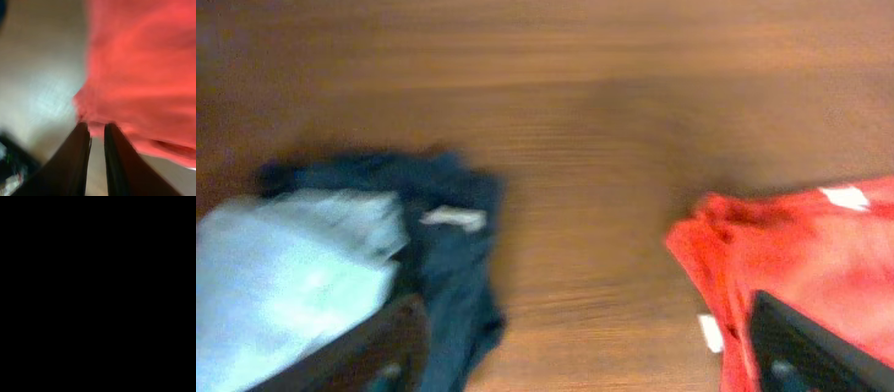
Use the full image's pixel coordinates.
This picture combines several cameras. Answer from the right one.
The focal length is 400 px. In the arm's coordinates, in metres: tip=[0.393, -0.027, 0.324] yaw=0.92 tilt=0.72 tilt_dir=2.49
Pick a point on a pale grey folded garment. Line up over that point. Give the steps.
Pale grey folded garment: pixel (281, 276)
Spot straight below the gripper: (586, 286)
Gap right in the image ≈ -0.251 m
Gap up in the image ≈ 0.006 m
Image right, in the arm's axes = (cos(yaw), sin(yaw)) = (cos(0.92), sin(0.92)) = (0.606, 0.796)
Image up, in the arm's axes = (-sin(yaw), cos(yaw)) = (-0.796, 0.606)
Move = gap right * image right + gap up * image up = -0.251 * (0.606, 0.796) + 0.006 * (-0.796, 0.606) = (-0.157, -0.196) m
New position = tip + move = (0.393, -0.027) + (-0.157, -0.196) = (0.236, -0.223) m
Length of the move = sqrt((-0.157)^2 + (-0.196)^2) = 0.251 m
Lined up before moving (within 0.02 m)? 0.251 >= 0.02, so no
